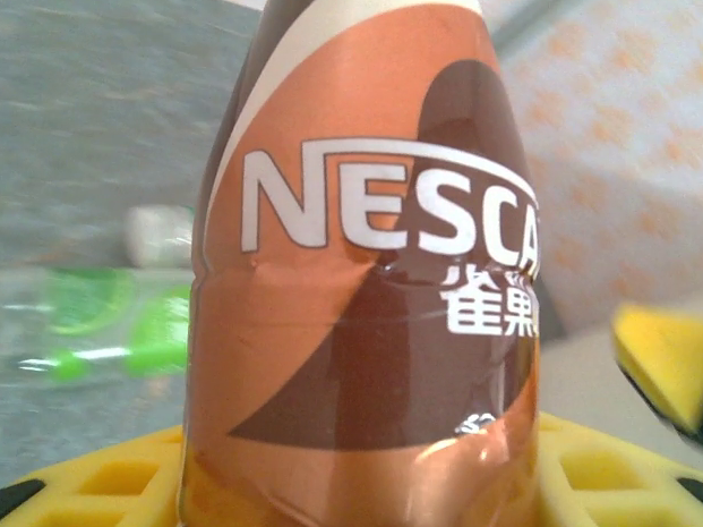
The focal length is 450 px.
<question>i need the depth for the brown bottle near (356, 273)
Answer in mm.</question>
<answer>Roughly 47 mm.</answer>
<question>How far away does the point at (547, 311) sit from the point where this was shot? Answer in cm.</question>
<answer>Roughly 64.0 cm.</answer>
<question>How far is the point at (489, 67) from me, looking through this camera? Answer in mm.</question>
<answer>Roughly 59 mm.</answer>
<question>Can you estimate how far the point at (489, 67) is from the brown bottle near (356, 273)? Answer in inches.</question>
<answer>Roughly 1.4 in.</answer>
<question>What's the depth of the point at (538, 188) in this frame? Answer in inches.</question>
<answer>Roughly 27.2 in.</answer>
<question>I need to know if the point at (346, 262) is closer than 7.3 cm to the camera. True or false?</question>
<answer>True.</answer>
